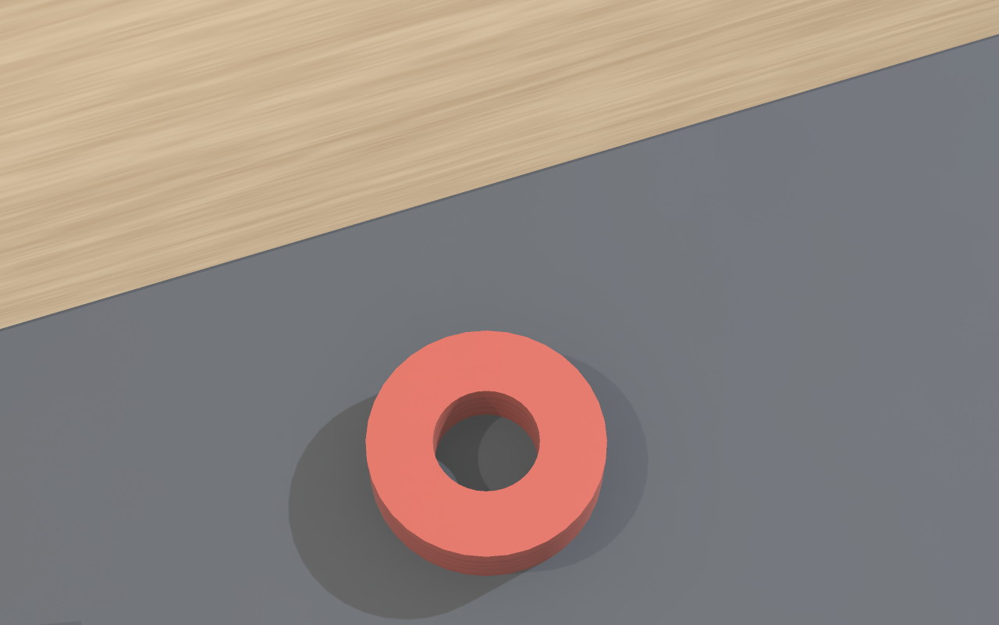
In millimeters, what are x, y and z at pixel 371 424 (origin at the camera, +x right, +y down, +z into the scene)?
(-38, 33, 547)

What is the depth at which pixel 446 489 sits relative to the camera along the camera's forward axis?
538 millimetres

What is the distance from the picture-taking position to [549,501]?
537mm

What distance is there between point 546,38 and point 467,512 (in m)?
0.598

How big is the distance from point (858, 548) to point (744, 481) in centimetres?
4.0

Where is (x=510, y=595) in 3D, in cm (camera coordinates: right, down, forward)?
(0.3, 8.4, 54.4)

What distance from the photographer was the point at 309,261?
1.939 feet

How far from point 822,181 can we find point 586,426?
126mm

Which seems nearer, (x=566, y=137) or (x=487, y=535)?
(x=487, y=535)

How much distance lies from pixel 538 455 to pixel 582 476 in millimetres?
15

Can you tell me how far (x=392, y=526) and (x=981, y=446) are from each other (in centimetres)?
18.3

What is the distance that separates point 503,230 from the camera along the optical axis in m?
0.596

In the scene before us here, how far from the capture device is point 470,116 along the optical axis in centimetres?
113.9

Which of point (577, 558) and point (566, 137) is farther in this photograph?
point (566, 137)

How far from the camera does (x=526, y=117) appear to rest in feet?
3.817

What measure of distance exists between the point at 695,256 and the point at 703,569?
0.344 ft

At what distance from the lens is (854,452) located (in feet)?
1.850

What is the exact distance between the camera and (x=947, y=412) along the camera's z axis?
1.869ft

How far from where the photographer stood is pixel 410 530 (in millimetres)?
532

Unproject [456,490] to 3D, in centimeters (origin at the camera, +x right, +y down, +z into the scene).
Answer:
(-1.3, 5.2, 53.8)
